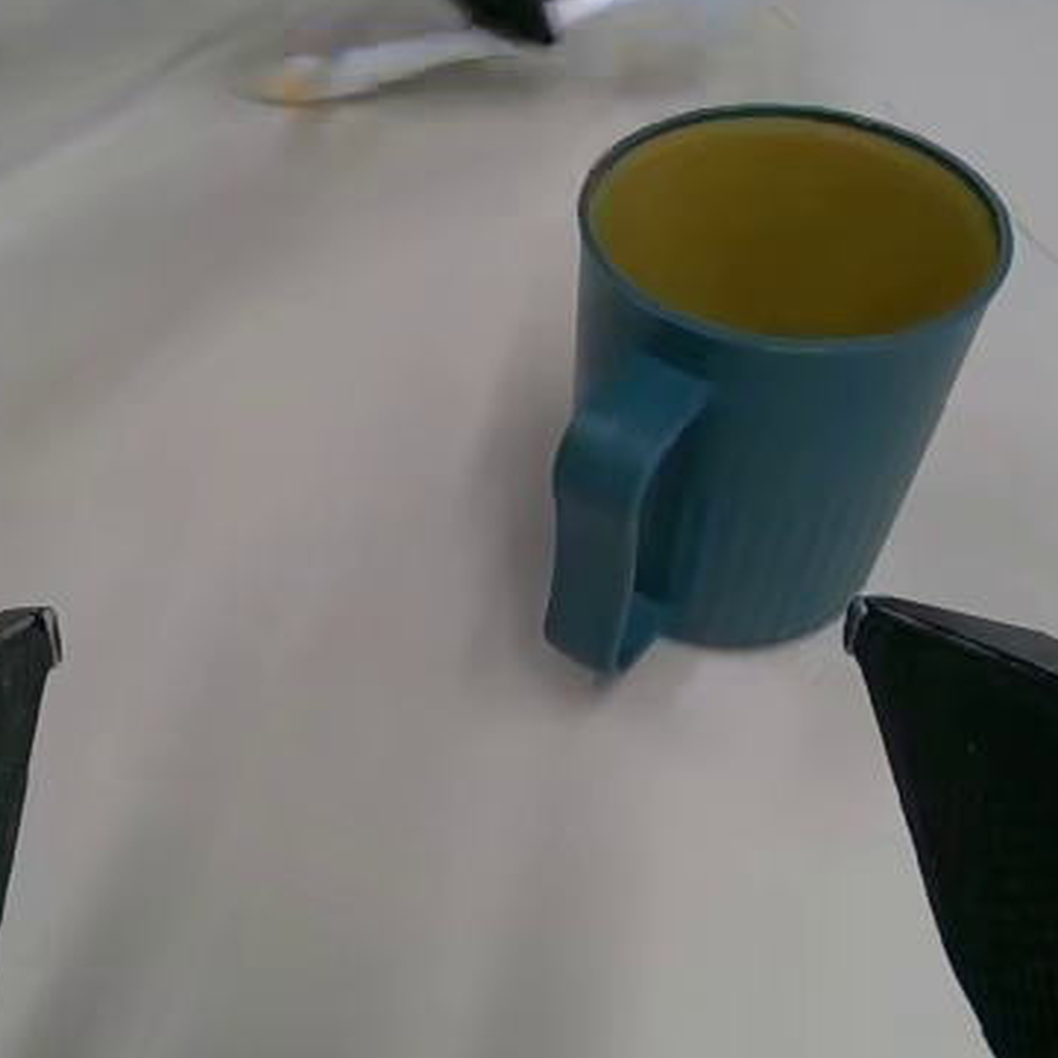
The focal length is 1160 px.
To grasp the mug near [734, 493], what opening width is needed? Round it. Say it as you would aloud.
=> Three inches.
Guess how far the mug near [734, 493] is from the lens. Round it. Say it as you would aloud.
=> Nine inches.
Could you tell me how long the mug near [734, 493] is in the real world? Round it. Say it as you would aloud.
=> Four inches.
